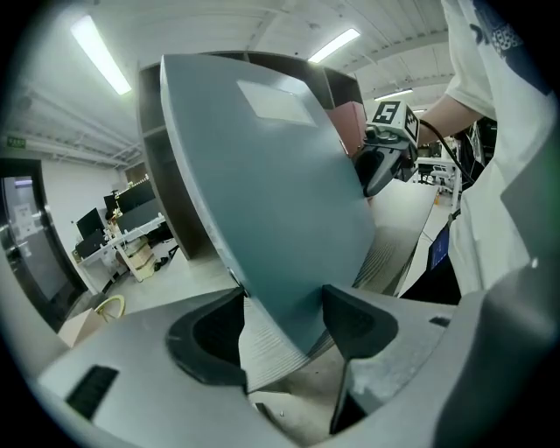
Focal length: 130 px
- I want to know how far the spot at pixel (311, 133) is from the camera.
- 120 millimeters
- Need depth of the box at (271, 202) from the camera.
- 86 millimeters
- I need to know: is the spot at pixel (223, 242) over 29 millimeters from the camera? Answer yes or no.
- yes
